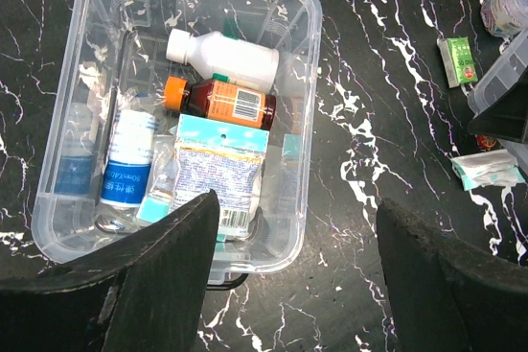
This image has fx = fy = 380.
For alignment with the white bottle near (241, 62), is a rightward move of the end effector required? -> No.
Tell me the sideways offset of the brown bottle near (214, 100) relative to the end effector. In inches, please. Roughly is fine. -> Looks like 3 in left.
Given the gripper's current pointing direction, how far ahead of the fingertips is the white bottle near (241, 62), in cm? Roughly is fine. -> I'd say 20 cm.
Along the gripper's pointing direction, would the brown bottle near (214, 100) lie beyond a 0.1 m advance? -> Yes.
